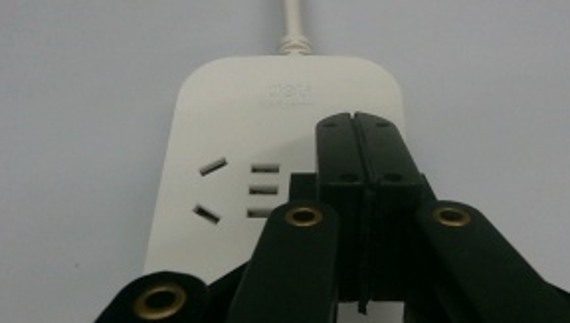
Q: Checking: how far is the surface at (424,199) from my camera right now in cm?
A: 8.3
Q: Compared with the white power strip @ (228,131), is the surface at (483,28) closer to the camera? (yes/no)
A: No
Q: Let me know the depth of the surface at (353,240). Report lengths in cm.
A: 8.3
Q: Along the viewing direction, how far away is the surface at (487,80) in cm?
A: 16.6
